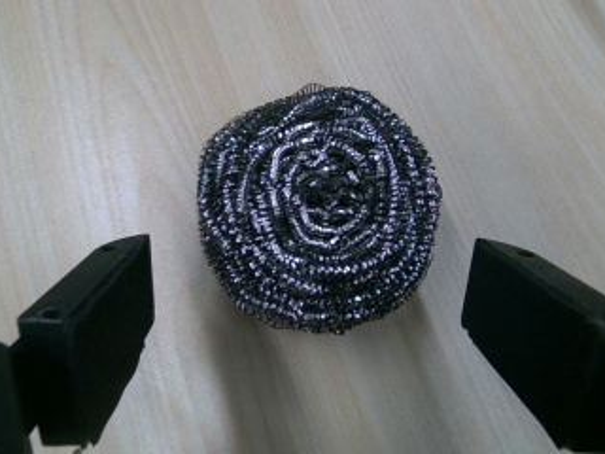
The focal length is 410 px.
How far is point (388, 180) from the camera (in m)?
0.09
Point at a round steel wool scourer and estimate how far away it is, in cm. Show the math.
Location: (320, 190)
Edge pixels: (209, 260), (430, 163)
Size in the image = sqrt((430 - 209)^2 + (260 - 163)^2) = 241 px
Actual size: about 5.5 cm
Depth = focal length * actual size / size in the image = 410 * 5.5 / 241 = 9.4 cm
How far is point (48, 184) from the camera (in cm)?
13.5
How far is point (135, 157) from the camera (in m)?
0.13
